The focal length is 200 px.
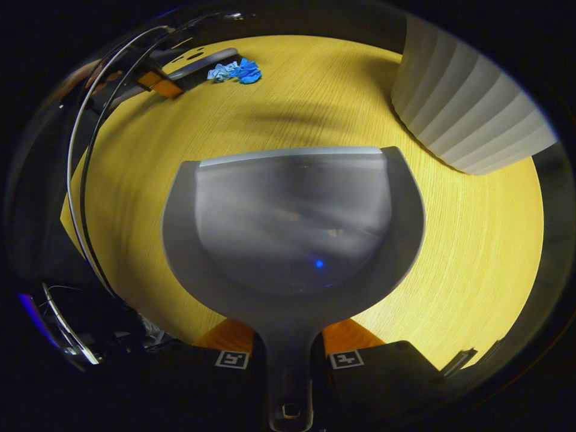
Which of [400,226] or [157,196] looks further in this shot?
[157,196]

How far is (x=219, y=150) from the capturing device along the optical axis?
0.640 ft

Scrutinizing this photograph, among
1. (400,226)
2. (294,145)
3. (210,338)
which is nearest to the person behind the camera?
(210,338)

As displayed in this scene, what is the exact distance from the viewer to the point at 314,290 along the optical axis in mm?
140

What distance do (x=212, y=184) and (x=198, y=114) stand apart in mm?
147

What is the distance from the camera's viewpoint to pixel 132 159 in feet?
0.709

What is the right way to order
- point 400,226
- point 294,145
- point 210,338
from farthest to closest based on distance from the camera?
point 294,145
point 400,226
point 210,338

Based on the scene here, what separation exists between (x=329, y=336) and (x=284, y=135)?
203mm

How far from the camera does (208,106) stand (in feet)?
0.695

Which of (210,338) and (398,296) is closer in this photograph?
(210,338)

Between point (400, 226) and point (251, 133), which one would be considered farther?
point (251, 133)

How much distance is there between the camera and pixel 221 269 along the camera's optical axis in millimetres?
149

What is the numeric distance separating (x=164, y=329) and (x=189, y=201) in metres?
0.203

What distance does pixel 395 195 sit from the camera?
14.5cm

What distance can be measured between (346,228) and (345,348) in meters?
0.104

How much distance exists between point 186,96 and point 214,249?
288mm

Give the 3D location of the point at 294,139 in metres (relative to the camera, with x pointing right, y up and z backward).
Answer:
(0.007, 0.091, -0.187)

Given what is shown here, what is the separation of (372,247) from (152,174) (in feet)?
0.890

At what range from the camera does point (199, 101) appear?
0.713ft

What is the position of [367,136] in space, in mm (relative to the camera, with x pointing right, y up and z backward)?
(86, 98, -179)

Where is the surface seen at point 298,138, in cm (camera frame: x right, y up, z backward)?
(1.1, 9.2, -18.6)

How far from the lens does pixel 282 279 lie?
14.5 cm

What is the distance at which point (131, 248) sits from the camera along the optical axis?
0.192 m
